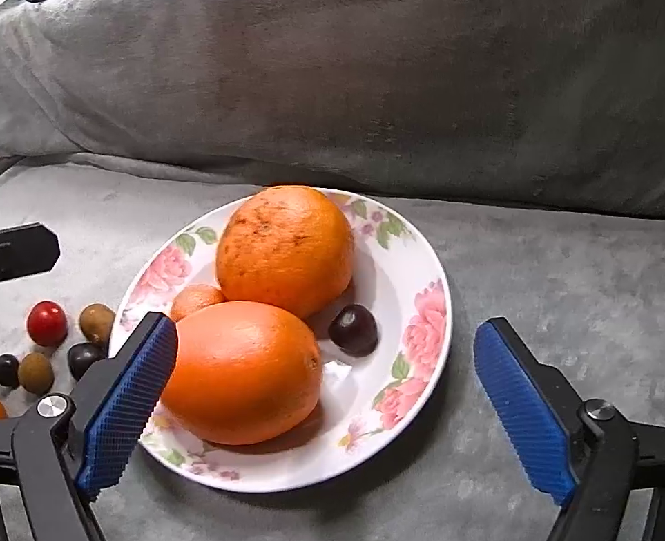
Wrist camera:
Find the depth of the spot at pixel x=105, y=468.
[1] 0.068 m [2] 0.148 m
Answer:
1
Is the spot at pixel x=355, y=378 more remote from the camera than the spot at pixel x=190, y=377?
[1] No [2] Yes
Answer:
2
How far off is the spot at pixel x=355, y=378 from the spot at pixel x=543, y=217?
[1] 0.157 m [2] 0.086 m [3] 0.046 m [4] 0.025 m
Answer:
1
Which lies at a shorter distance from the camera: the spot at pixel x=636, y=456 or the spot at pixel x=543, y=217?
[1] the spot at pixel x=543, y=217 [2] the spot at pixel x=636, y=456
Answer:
2
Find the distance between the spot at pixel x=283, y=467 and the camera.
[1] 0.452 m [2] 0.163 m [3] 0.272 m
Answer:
2
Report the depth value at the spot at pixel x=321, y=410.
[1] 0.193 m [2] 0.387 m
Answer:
1
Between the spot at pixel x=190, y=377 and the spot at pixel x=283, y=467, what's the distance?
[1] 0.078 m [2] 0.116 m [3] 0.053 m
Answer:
3
